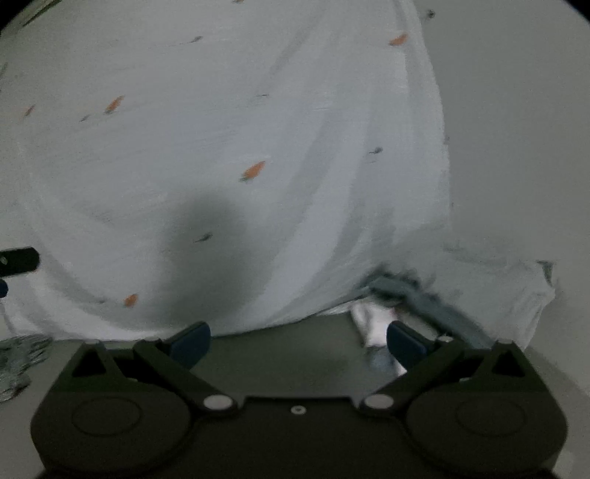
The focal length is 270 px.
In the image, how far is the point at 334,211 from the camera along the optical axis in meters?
0.619

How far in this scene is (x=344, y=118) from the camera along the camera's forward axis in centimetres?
55.8

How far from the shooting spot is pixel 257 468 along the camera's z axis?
1.47 inches

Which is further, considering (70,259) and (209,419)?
(70,259)

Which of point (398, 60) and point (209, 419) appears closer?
point (209, 419)

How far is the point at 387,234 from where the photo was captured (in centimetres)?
64.9

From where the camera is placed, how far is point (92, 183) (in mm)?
543

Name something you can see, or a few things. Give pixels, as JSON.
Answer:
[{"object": "grey band", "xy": [424, 294]}, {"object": "white label", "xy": [372, 324]}]

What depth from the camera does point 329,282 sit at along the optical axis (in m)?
0.672

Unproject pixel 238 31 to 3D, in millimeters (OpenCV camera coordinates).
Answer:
(-149, -537, 478)

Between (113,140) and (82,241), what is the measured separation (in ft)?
0.939

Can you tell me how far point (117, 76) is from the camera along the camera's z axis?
18.93 inches

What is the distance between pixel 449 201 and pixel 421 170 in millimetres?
122

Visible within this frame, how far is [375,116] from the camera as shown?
55.9 cm

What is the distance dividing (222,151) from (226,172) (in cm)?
4.9

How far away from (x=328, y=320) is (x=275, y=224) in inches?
11.47

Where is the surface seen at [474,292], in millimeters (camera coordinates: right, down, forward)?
(297, 63, 398)
